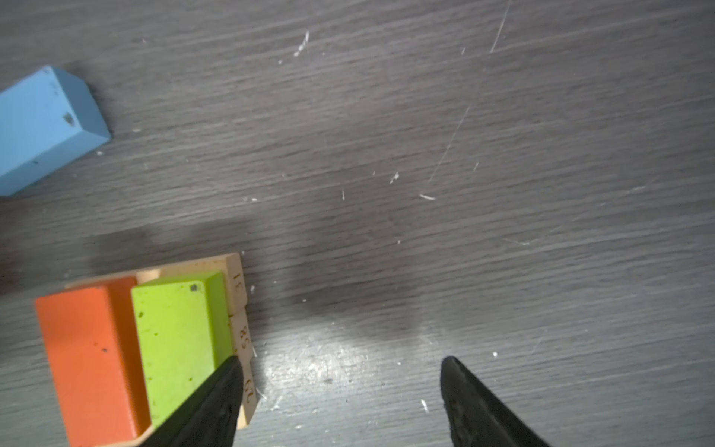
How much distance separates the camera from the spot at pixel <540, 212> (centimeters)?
11.6 centimeters
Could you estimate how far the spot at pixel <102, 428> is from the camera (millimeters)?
102 millimeters
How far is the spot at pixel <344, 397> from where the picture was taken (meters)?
0.127 meters
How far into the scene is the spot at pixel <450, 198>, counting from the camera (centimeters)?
11.7 centimeters
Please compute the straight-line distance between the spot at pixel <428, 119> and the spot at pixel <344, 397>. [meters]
0.134 meters
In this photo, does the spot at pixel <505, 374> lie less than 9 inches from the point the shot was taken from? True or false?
True
